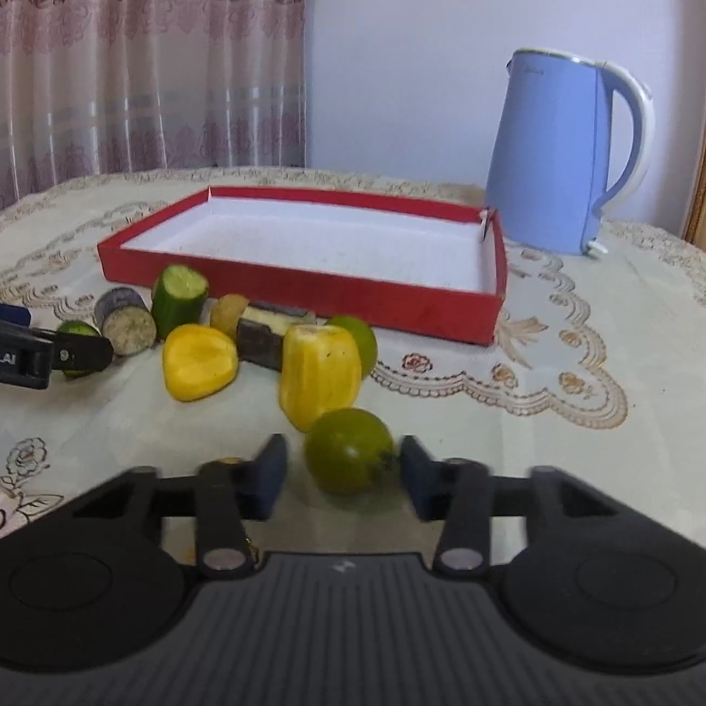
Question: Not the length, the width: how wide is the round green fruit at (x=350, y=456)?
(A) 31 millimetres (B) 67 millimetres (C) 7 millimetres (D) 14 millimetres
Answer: (A)

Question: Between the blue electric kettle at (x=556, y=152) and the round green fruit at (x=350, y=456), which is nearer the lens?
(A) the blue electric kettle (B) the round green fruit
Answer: (B)

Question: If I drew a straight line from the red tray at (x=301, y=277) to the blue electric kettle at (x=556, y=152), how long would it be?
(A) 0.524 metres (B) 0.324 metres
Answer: (B)

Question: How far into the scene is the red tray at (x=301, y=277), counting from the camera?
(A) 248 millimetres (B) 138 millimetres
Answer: (A)

